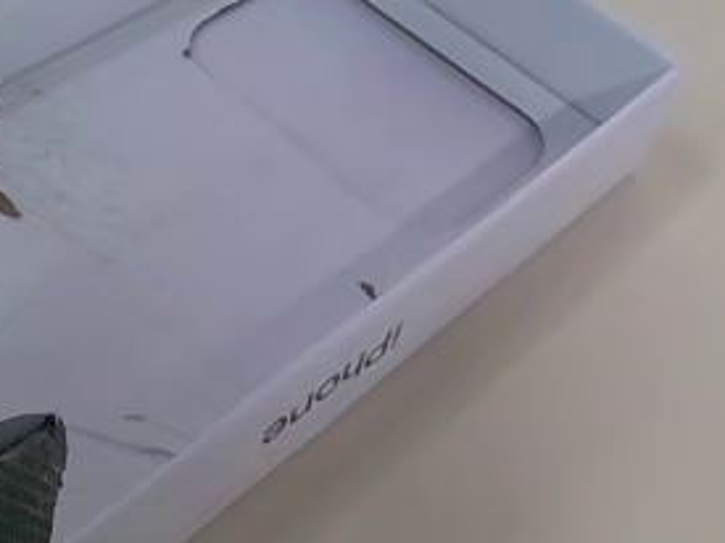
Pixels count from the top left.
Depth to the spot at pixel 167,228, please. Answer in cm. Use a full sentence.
Looking through the camera, the spot at pixel 167,228 is about 20.2 centimeters away.
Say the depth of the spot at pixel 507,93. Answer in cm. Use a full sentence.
In this image, the depth of the spot at pixel 507,93 is roughly 23.6 centimeters.
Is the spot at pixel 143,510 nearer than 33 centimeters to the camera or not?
yep
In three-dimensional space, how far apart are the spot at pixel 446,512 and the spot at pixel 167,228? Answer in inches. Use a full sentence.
A straight line from the spot at pixel 446,512 to the spot at pixel 167,228 would be 3.1 inches long.
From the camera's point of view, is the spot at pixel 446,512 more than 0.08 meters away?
yep
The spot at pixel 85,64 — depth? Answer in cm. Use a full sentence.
The estimated depth of the spot at pixel 85,64 from the camera is 23.1 centimeters.
